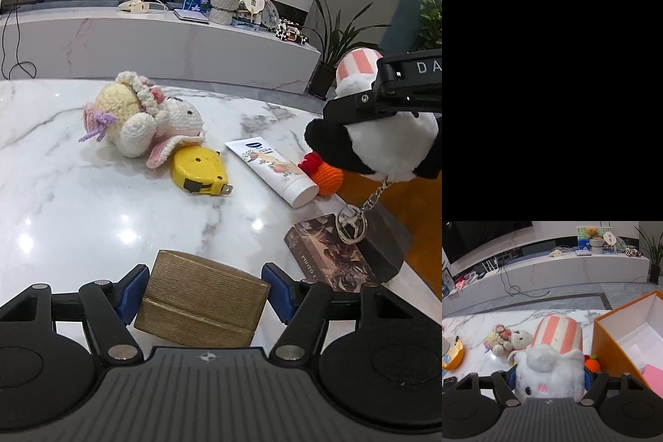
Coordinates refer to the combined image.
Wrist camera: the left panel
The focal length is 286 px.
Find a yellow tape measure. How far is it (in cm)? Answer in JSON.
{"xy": [199, 171], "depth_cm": 26.1}
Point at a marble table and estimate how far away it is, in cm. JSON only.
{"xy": [54, 194], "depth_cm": 22.6}
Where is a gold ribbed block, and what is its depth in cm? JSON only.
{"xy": [203, 305], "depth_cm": 12.1}
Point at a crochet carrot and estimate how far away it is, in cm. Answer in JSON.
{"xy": [327, 173], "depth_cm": 28.8}
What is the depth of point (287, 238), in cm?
25.1
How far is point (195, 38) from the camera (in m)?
1.16
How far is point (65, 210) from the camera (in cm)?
21.9
